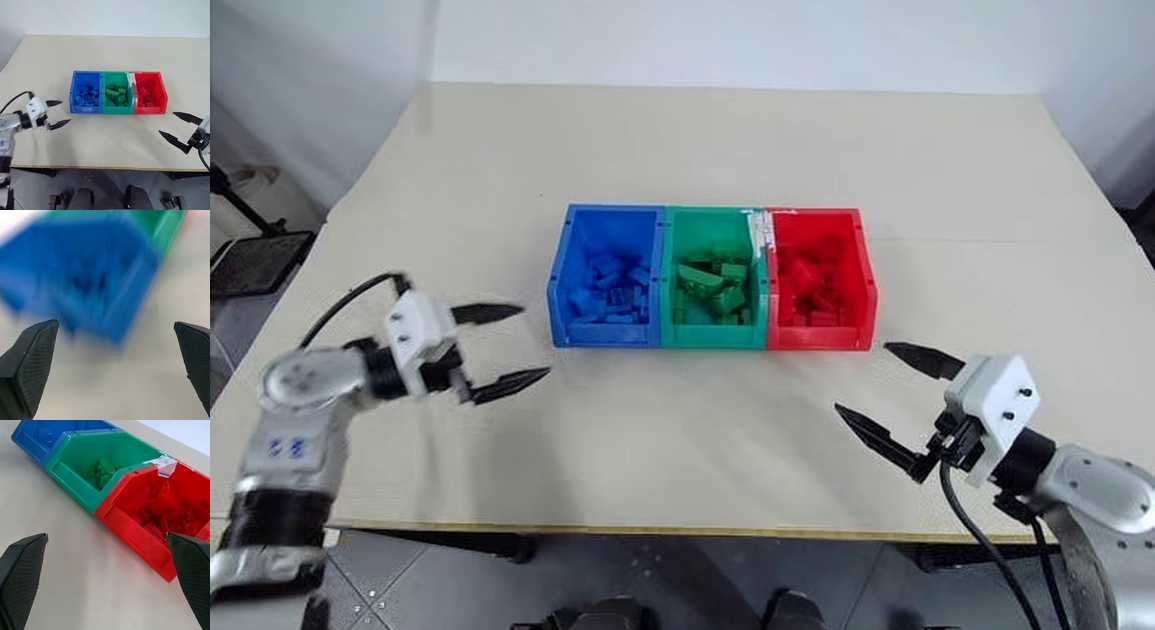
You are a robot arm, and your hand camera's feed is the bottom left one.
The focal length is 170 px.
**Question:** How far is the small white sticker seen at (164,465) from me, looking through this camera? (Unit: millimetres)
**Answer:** About 269 millimetres.

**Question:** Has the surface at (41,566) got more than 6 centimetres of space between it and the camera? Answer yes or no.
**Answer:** Yes.

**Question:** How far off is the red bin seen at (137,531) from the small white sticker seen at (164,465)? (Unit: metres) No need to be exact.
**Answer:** About 0.13 metres.

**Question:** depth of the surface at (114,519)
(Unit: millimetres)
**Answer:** About 222 millimetres.

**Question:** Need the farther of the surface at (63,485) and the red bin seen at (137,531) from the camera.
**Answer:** The surface at (63,485).

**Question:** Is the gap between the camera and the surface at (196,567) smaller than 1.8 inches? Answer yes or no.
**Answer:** No.

